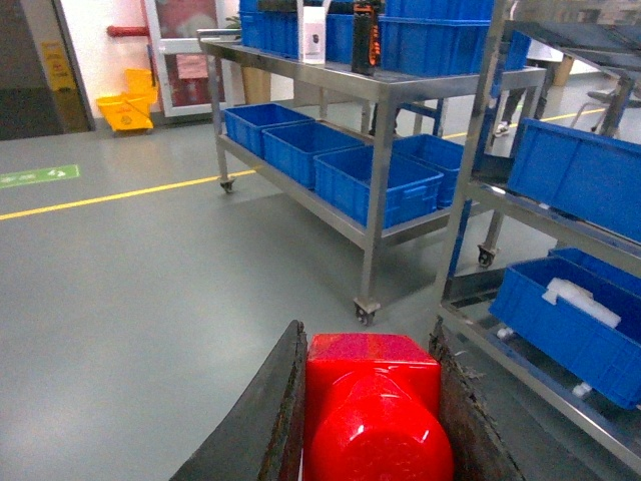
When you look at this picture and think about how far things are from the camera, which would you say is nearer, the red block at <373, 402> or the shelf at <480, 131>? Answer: red block
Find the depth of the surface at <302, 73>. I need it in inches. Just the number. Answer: 58.9
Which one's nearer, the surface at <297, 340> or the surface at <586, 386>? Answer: surface at <297, 340>
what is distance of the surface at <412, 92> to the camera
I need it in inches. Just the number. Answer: 46.8
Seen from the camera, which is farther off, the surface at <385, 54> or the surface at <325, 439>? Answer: surface at <385, 54>
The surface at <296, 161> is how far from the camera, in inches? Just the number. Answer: 69.8
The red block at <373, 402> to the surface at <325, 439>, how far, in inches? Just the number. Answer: 0.4
